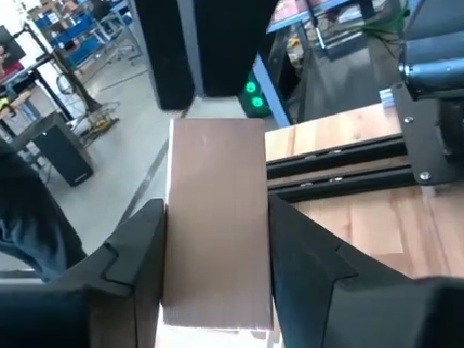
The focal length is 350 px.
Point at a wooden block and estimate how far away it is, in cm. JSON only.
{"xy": [216, 295], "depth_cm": 9.0}
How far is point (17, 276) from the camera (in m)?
2.244
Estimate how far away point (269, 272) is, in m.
0.091
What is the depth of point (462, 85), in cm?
29.4
